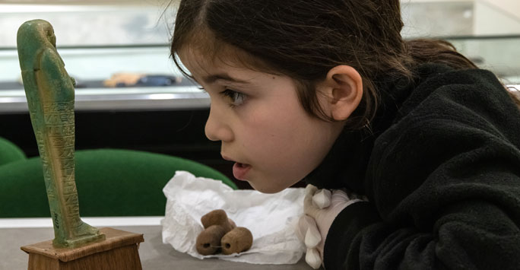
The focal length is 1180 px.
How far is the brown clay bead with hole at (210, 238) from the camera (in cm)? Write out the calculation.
Opposite edges: (197, 252), (224, 229)
Real span ≈ 3.5 cm
Apparent span = √((224 − 197)² + (252 − 229)²) = 35 px
Depth = focal length × real span ÷ apparent span = 1180 × 3.5 ÷ 35 = 118.0 cm
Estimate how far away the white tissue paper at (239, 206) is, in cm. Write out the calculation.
Opposite edges: (161, 232), (303, 244)
Real span ≈ 14.8 cm
Apparent span = √((303 − 161)² + (244 − 232)²) = 143 px
Depth = focal length × real span ÷ apparent span = 1180 × 14.8 ÷ 143 = 122.1 cm
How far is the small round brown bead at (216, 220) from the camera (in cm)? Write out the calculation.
Opposite edges: (200, 219), (235, 223)
Real span ≈ 3.4 cm
Apparent span = √((235 − 200)² + (223 − 219)²) = 35 px
Depth = focal length × real span ÷ apparent span = 1180 × 3.4 ÷ 35 = 114.6 cm
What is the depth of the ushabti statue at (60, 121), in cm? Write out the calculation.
Opposite edges: (34, 19), (80, 245)
Real span ≈ 19.6 cm
Apparent span = √((80 − 34)² + (245 − 19)²) = 231 px
Depth = focal length × real span ÷ apparent span = 1180 × 19.6 ÷ 231 = 100.1 cm
